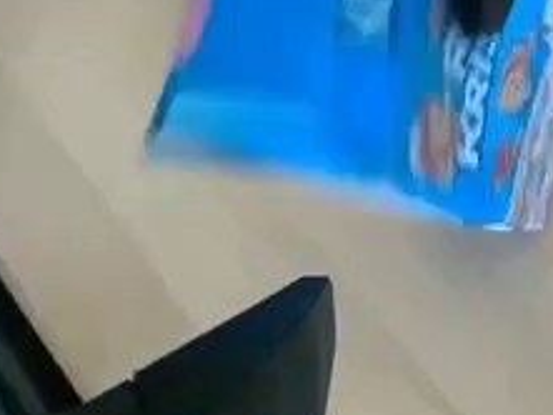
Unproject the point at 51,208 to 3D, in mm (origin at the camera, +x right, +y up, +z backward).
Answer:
(-73, 0, -303)

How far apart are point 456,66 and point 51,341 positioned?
0.692 ft

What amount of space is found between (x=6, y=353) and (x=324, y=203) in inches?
4.98

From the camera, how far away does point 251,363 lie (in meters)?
0.082

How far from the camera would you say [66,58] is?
306mm

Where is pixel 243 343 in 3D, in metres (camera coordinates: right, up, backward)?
(-0.003, -0.014, -0.087)

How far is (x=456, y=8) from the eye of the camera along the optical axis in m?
0.123

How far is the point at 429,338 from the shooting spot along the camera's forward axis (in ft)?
0.748

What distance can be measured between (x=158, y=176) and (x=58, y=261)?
0.157ft

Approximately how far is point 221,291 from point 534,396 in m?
0.103

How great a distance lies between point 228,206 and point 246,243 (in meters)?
0.014

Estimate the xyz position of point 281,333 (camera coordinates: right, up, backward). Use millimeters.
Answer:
(1, -13, -89)

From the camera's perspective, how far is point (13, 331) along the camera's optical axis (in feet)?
1.009

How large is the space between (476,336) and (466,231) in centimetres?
2.9

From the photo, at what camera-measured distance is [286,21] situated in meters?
0.102

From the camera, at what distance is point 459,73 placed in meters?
0.127

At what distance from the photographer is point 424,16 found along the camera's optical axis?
0.114 m

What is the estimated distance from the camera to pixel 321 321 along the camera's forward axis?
0.101 metres
